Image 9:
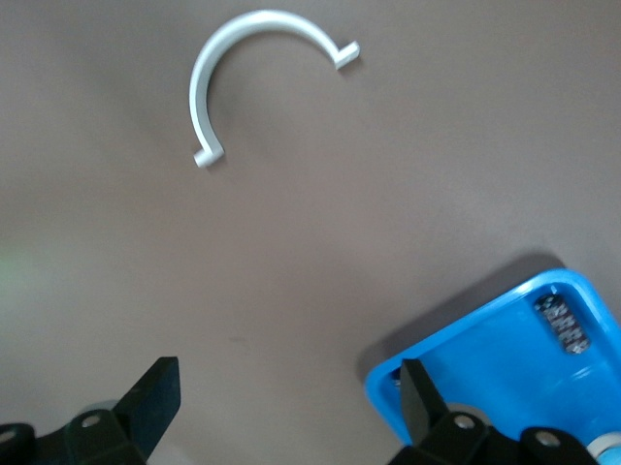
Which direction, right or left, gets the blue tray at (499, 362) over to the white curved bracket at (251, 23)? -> Left.
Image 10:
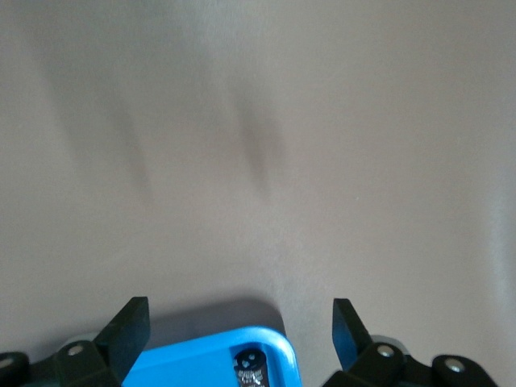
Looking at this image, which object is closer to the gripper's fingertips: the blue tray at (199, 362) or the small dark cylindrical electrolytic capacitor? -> The small dark cylindrical electrolytic capacitor.
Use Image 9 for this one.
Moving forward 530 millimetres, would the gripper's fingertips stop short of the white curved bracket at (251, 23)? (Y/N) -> N.
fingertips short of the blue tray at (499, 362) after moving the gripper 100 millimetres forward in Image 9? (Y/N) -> Y.
